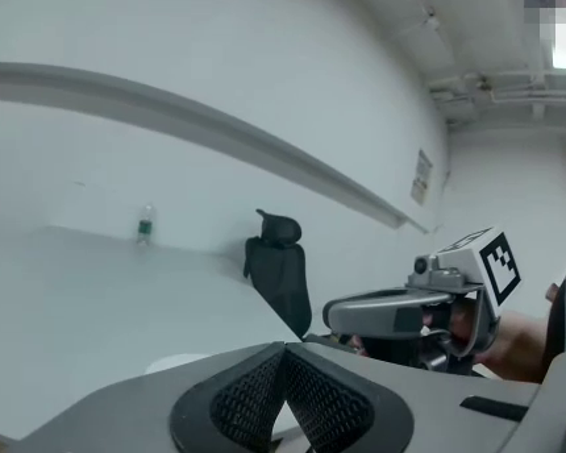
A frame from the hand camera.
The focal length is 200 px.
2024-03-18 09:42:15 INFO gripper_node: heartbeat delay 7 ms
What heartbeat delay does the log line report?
7 ms
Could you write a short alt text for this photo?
A wide-angle view from a gripper shows a white table, a black office chair and a hand holding another gripper device.
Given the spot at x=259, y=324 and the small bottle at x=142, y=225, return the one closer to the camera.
Closer: the spot at x=259, y=324
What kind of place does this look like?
A plain white-walled indoor room
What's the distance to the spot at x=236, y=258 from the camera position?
I'd estimate 1.166 m.
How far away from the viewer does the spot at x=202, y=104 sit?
Around 0.845 m.
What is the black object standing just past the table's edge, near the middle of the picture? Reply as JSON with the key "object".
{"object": "office chair"}
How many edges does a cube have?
12 edges
